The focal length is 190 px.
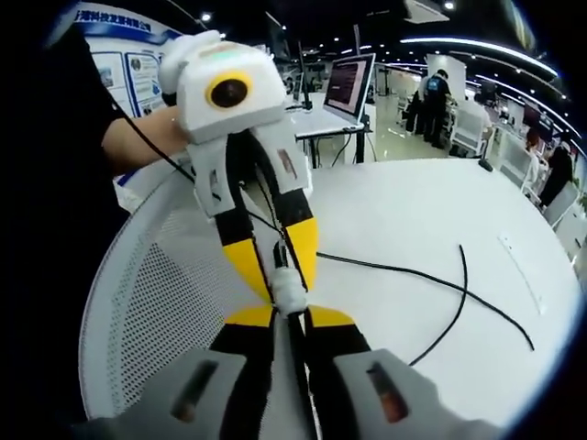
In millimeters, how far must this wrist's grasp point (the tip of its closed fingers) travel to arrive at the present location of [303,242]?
49

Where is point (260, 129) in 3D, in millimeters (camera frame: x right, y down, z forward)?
(-25, -71, 135)

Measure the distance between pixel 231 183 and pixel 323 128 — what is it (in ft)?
1.564

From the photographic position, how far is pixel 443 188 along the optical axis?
0.493 m

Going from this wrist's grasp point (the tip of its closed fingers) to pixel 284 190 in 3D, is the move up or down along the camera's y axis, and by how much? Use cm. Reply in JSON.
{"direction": "up", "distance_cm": 8.4}

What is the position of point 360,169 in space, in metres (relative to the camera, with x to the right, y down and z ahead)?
(0.230, -0.183, 0.612)

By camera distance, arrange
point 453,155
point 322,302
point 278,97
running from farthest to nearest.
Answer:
point 453,155, point 322,302, point 278,97

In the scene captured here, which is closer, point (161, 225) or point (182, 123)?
point (182, 123)

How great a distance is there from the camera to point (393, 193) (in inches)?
19.34

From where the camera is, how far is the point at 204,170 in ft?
0.418

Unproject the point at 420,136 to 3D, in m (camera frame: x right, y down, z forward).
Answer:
(2.794, -1.907, 3.272)

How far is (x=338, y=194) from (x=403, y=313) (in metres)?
0.344

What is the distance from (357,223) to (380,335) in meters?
0.251

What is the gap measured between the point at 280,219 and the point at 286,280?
1.57 inches

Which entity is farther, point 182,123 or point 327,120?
point 327,120

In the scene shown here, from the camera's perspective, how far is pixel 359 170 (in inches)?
23.85

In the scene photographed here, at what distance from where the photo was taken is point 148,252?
15.3 cm

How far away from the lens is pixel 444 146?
8.862 feet

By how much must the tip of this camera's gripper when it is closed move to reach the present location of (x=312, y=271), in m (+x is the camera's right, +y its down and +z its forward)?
(0.009, -0.029, 0.001)

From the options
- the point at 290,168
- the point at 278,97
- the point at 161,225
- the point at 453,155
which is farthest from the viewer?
the point at 453,155

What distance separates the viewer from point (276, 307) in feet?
0.361

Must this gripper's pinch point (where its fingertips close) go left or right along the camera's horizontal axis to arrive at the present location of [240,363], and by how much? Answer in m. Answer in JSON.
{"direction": "left", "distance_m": 0.023}

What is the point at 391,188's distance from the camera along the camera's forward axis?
51.2 centimetres

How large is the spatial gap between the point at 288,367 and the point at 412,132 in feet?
15.087

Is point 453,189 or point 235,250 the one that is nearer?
point 235,250

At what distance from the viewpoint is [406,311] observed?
25.4 centimetres

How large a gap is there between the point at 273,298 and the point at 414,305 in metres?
0.269
